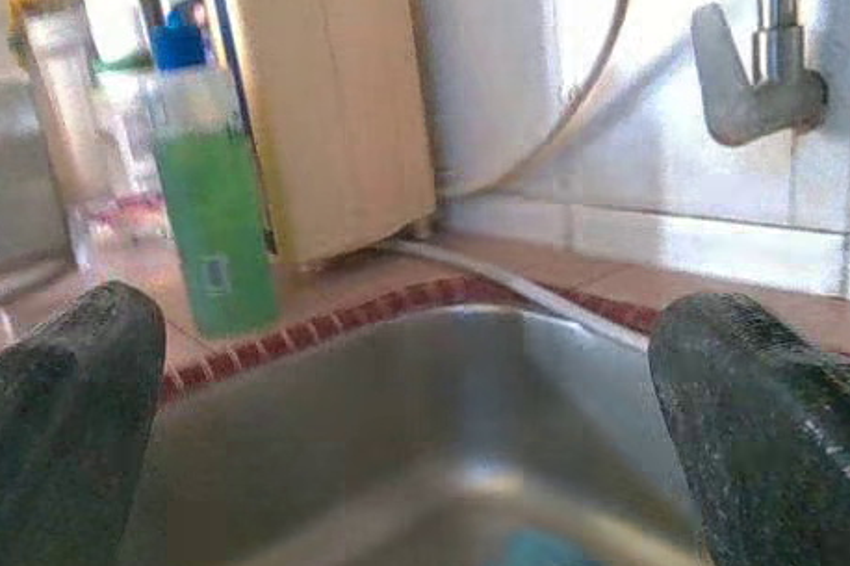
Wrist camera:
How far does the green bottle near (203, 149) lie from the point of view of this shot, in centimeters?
The green bottle near (203, 149) sits about 45.9 centimeters away.
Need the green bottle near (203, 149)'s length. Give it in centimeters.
Maybe 19.7 centimeters.
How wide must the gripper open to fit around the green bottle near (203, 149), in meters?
0.059 meters
